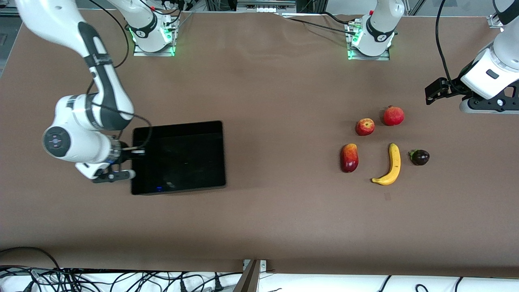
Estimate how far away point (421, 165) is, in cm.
108.1
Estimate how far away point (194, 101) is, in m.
1.182
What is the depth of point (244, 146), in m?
1.113
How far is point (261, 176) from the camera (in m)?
1.069
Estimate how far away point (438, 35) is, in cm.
129.3
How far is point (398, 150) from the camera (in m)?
1.066
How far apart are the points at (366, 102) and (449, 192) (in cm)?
48.6
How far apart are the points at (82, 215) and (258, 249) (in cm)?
69.0
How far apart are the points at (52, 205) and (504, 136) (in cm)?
187.5
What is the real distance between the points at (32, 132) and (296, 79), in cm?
117.3
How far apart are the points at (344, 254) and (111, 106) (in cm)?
90.0
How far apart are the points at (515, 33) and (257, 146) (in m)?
0.821
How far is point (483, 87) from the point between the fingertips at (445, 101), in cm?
21.5
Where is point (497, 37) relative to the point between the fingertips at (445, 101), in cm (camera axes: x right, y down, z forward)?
-5.3, -8.0, -21.0
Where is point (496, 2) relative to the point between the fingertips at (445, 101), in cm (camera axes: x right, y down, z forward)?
-6.6, -14.0, -22.1
